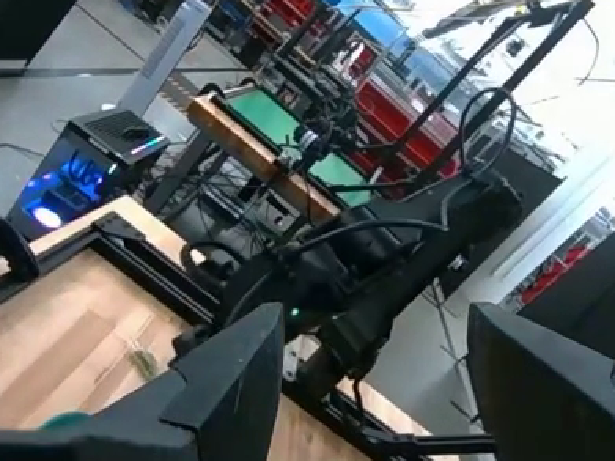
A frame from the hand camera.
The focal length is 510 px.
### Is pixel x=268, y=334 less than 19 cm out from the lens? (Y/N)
Y.

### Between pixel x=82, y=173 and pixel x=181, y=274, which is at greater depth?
Pixel x=82, y=173.

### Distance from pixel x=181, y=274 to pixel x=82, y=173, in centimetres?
Approximately 121.1 cm.

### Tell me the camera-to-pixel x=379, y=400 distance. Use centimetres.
Approximately 86.8 cm.

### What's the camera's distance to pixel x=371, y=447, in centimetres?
Approximately 73.2 cm.

